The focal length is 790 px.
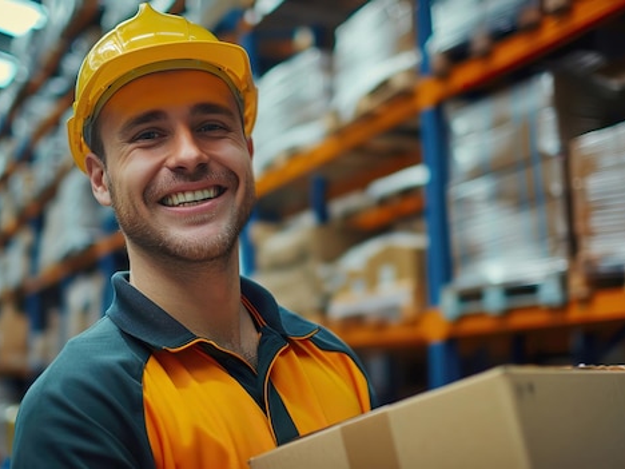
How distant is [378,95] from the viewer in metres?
3.76

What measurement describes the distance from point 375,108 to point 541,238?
1195mm

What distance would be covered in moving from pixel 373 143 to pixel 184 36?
2.86 metres

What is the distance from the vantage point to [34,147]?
9785mm

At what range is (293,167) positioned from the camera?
4582 mm

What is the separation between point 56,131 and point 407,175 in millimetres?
5020

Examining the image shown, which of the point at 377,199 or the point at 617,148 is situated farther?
the point at 377,199

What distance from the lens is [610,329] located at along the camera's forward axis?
13.0 feet

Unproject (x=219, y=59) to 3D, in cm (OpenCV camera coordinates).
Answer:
(-21, -40, 183)

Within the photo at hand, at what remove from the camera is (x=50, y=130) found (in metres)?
9.02

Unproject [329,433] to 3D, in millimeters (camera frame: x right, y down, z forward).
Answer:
(26, 314, 1246)

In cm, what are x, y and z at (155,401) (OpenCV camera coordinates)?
(-29, 30, 144)

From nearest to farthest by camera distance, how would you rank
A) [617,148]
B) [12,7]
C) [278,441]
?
[278,441] < [617,148] < [12,7]

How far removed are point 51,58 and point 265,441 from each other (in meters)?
7.85

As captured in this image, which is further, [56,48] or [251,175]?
[56,48]

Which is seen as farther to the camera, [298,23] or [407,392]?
[407,392]

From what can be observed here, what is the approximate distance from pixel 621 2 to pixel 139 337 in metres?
2.02

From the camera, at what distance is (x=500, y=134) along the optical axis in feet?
10.3

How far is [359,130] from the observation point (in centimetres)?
401

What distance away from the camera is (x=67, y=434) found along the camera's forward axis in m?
1.32

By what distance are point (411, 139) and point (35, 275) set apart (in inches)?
256

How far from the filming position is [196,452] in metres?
1.43

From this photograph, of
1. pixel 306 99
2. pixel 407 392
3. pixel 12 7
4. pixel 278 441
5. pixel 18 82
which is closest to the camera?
pixel 278 441
